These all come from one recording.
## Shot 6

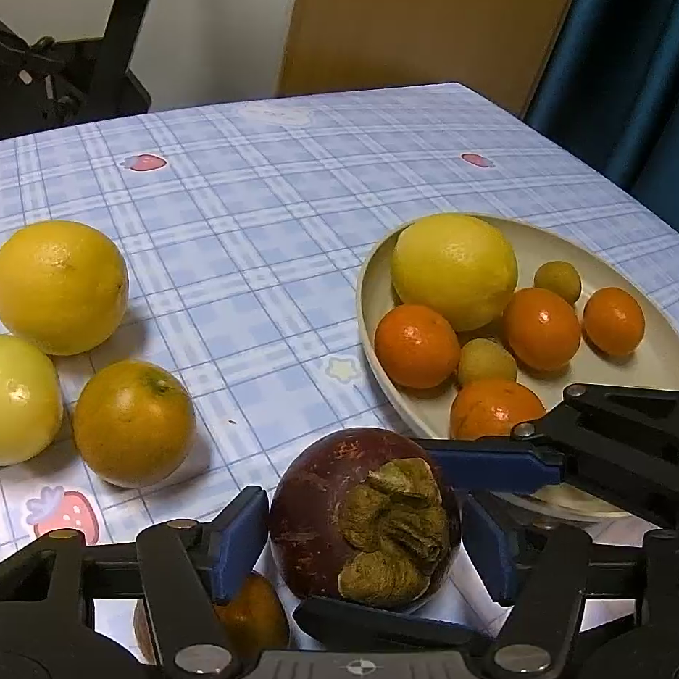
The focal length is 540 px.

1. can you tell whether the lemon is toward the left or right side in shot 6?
left
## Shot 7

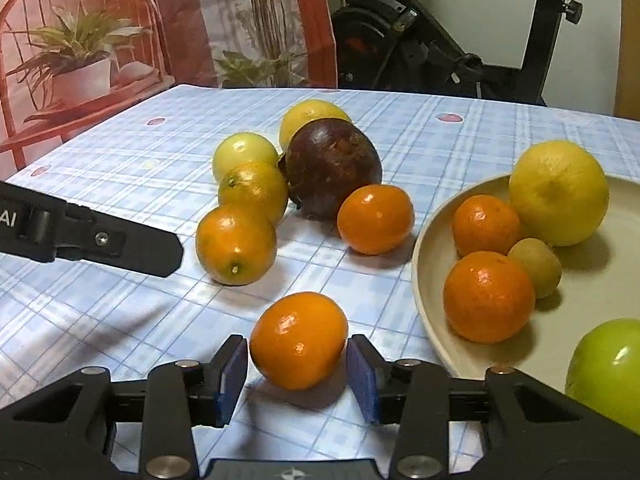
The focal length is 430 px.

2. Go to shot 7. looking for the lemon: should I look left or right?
right
